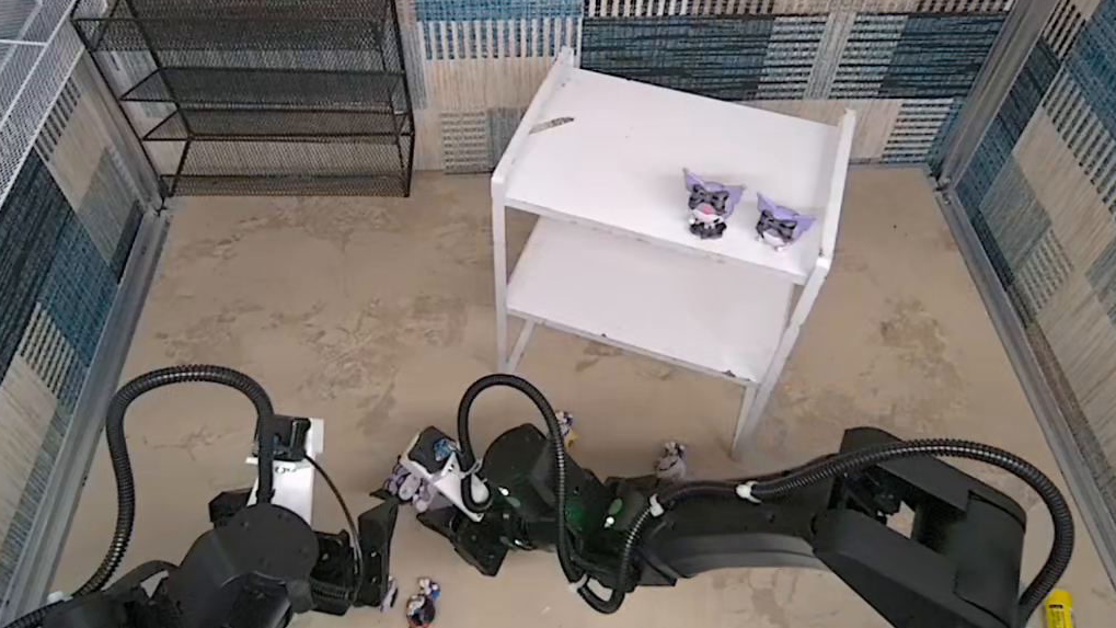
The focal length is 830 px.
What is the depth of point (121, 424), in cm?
50.3
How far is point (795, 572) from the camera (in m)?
0.871
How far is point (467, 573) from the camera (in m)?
0.776
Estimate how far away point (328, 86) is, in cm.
114.7
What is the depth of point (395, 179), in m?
1.076
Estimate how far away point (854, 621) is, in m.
0.835
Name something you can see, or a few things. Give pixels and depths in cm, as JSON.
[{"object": "purple hood Kuromi figure", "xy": [775, 226], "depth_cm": 68.0}, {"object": "black wire mesh shelf", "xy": [245, 86], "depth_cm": 114.0}]
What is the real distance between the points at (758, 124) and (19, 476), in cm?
89.2
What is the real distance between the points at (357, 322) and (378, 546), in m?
0.486
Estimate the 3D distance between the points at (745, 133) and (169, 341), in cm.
75.0
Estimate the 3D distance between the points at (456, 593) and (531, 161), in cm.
44.9
